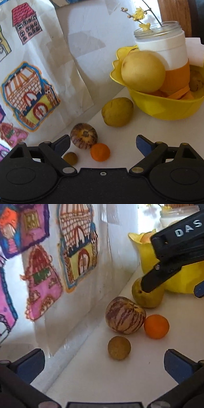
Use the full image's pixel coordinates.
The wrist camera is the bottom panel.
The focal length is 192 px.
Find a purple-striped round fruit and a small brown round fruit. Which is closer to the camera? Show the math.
Purple-striped round fruit: pixel (125, 315), depth ≈ 23.5 cm
Small brown round fruit: pixel (119, 348), depth ≈ 20.8 cm
Depths: 20.8 < 23.5
Closer to the camera: small brown round fruit
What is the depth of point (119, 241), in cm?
33.4
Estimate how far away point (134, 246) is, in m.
0.394
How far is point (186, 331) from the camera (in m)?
0.248
